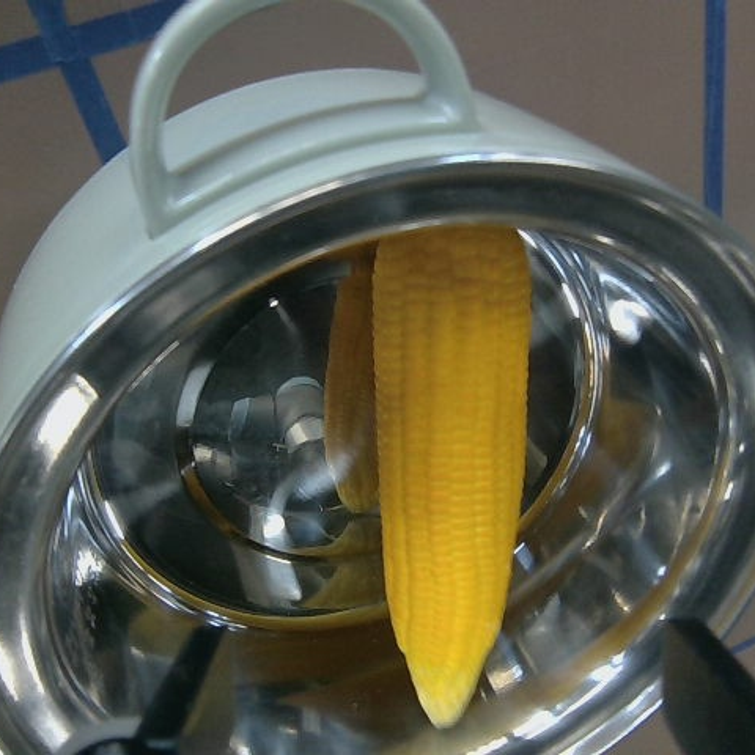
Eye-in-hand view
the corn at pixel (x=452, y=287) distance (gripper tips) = 3 inches.
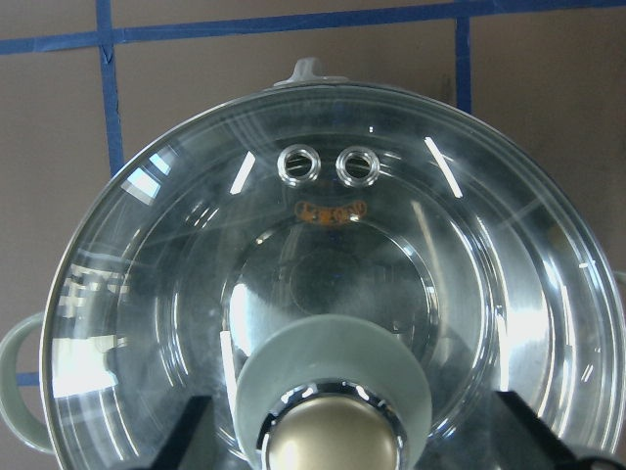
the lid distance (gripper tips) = 5 inches.
